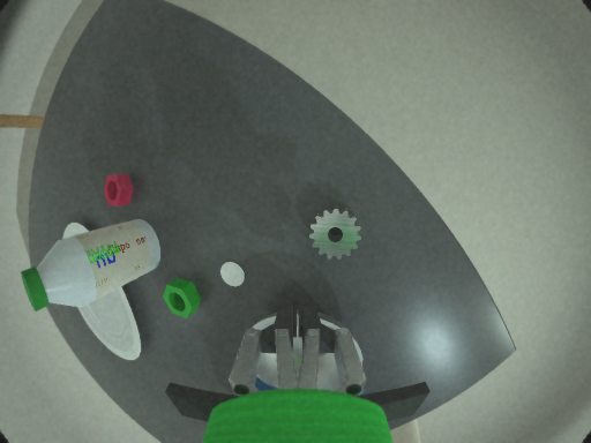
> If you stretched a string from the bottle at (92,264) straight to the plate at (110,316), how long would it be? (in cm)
approx. 21.8 centimeters
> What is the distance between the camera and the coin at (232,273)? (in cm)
approx. 17.8 centimeters
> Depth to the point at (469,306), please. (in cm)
approx. 14.4 centimeters
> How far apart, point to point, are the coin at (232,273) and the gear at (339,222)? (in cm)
approx. 9.9 centimeters
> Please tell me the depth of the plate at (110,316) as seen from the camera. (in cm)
approx. 24.2 centimeters
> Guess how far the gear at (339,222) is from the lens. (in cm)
approx. 13.7 centimeters
